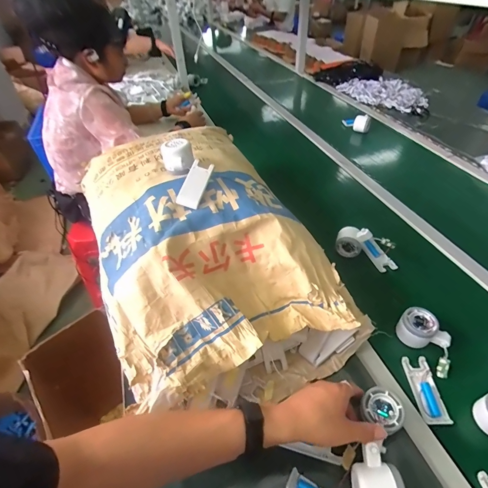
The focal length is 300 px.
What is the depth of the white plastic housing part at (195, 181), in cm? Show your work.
Edge pixels: (197, 159), (178, 204)
Physical size ≈ 8.7 cm
Size in pixels = sqrt((197 - 178)^2 + (204 - 159)^2) = 49 px
Depth = focal length * physical size / size in pixels = 300 * 8.7 / 49 = 53.3 cm
